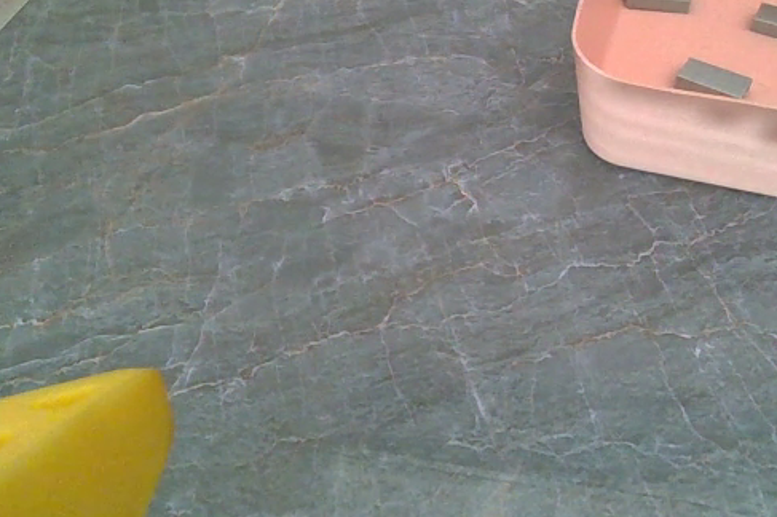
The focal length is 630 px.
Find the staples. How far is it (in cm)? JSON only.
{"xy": [713, 78], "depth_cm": 22.6}
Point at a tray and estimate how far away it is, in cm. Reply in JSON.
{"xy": [729, 142], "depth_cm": 18.1}
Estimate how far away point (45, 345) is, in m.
0.18
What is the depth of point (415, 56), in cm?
25.6
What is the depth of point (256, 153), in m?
0.23
